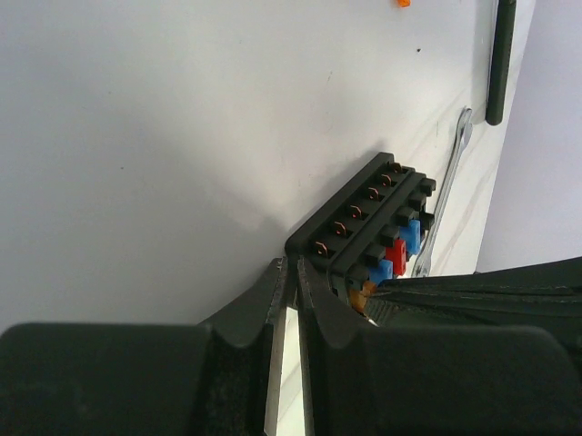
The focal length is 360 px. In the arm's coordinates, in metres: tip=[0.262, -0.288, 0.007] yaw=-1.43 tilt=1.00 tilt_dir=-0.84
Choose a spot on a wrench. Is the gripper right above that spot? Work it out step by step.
Wrench: pixel (421, 270)
Spot straight below the gripper: (276, 262)
Error right in the picture ≈ 0.189 m
Error up in the picture ≈ -0.089 m
Picture right, in the arm's axes = (cos(yaw), sin(yaw)) = (cos(-1.43), sin(-1.43)) = (0.140, -0.990)
Picture up, in the arm's axes = (-sin(yaw), cos(yaw)) = (0.990, 0.140)
Move = error right · picture right + error up · picture up = 0.189 · (0.140, -0.990) + (-0.089) · (0.990, 0.140) = (-0.062, -0.200) m
Target = tip + move = (0.262, -0.288) + (-0.062, -0.200) = (0.200, -0.488) m
Distance to move = √((-0.062)² + (-0.200)²) = 0.209 m
Lined up (within 0.02 m)? 0.209 ≥ 0.02, so no
